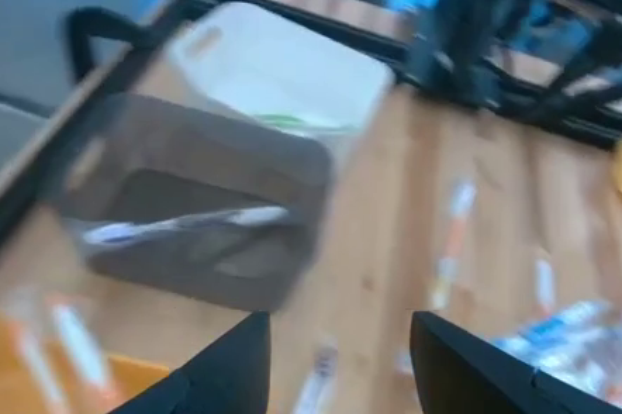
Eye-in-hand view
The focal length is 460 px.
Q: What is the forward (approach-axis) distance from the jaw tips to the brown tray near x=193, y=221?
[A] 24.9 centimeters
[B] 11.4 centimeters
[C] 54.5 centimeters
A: [A]
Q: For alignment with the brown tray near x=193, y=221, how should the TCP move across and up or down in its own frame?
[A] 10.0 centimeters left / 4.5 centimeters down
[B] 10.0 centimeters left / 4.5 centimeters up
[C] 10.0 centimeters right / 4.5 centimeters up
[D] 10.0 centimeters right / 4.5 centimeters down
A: [A]
